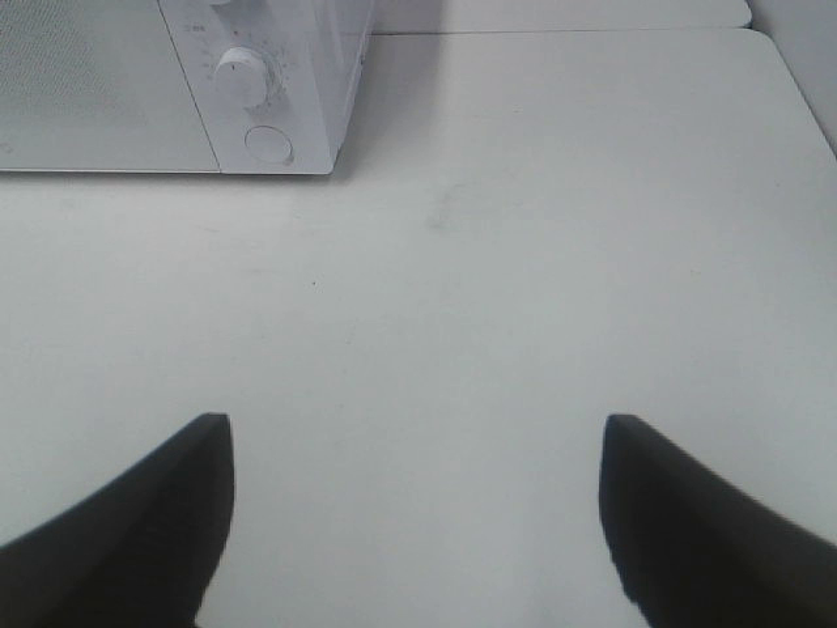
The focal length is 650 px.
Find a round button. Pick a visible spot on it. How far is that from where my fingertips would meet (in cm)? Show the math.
Where the fingertips would meet: pixel (419, 458), depth: about 12.0 cm
Round button: pixel (268, 144), depth: about 50.5 cm
Forward = object depth - fingertip depth = 50.5 - 12.0 = 38.5 cm
Right of the fingertips: about -11.6 cm
Down from the fingertips: about -14.3 cm
Straight-line distance = sqrt(forward^2 + right^2 + down^2) = sqrt(38.5^2 + (-11.6)^2 + (-14.3)^2) = 42.7 cm
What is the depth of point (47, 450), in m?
0.394
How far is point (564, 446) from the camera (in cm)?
37.6
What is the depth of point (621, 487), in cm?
11.1
